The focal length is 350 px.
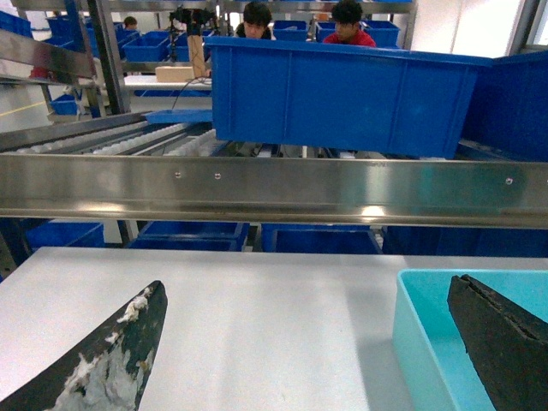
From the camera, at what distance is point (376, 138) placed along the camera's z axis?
2.063ft

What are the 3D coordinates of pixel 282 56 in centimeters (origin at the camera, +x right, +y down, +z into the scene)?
(0.2, -26.1, 57.8)

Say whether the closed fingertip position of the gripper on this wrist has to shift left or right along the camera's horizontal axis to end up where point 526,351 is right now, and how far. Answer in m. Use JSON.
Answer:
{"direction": "right", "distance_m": 0.045}

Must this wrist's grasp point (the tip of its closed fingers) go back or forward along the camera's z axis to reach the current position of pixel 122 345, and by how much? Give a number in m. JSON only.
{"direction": "back", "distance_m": 0.024}

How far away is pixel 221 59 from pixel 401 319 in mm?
488

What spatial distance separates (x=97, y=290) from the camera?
0.51 metres

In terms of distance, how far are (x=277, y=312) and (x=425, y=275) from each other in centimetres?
19.7

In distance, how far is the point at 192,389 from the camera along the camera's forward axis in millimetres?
373

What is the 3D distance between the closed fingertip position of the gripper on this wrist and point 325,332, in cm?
36.9

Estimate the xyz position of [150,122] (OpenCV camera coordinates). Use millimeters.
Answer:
(-441, -307, 1177)

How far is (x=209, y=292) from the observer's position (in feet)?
1.67

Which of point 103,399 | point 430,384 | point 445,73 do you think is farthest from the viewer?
point 445,73

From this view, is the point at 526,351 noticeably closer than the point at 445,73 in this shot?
Yes

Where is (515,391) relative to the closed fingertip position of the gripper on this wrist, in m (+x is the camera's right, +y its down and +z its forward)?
(0.045, 0.018, -0.021)

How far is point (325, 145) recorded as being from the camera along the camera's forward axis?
0.64 metres

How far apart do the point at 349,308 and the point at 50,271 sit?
18.28 inches

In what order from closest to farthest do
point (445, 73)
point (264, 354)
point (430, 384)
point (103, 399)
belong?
point (103, 399) → point (430, 384) → point (264, 354) → point (445, 73)

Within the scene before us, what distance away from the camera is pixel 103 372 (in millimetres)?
70

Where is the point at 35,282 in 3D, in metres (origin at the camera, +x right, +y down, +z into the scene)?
(-0.370, 0.106, 0.524)

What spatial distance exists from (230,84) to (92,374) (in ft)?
1.95

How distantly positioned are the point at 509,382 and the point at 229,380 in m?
0.35

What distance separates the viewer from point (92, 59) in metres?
1.19

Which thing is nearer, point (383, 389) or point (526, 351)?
point (526, 351)

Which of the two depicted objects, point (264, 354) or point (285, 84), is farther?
point (285, 84)

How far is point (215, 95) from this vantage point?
60.9cm

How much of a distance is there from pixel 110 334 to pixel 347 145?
1.986 feet

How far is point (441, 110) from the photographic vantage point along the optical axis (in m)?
0.60
